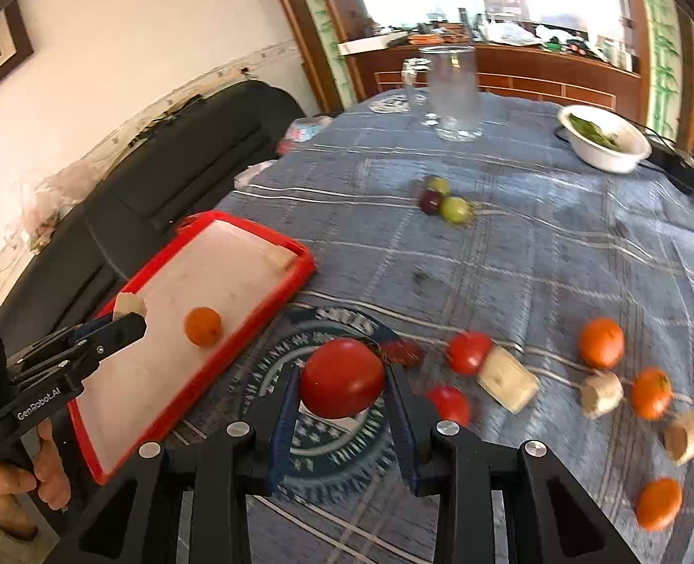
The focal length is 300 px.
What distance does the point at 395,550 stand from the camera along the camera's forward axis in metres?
0.119

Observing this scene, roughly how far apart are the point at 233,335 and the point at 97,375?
0.219 meters

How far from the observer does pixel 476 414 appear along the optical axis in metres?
0.164

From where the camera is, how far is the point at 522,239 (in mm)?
246

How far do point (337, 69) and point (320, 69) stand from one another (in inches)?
3.57

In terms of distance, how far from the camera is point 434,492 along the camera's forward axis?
0.063 metres

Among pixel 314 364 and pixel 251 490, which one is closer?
pixel 251 490

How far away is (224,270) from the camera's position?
1.045 feet

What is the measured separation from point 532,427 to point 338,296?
0.184m

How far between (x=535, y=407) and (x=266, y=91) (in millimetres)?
1412

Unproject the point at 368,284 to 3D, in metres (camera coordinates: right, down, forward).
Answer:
(0.019, 0.002, 0.260)

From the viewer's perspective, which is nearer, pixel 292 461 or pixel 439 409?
pixel 439 409

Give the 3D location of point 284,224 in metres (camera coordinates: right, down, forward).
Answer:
(-0.077, -0.071, 0.361)

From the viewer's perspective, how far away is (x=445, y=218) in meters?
0.287

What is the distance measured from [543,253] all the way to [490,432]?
0.542 feet

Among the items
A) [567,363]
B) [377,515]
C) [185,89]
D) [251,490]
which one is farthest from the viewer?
[185,89]

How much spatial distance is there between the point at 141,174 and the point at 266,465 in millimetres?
1101

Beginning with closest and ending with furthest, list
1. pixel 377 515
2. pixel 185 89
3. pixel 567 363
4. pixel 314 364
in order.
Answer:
1. pixel 314 364
2. pixel 377 515
3. pixel 567 363
4. pixel 185 89

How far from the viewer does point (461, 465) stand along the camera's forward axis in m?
0.060

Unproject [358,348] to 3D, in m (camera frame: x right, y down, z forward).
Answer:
(0.004, 0.025, 0.111)

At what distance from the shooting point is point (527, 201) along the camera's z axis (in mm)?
277

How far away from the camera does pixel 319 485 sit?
160 millimetres
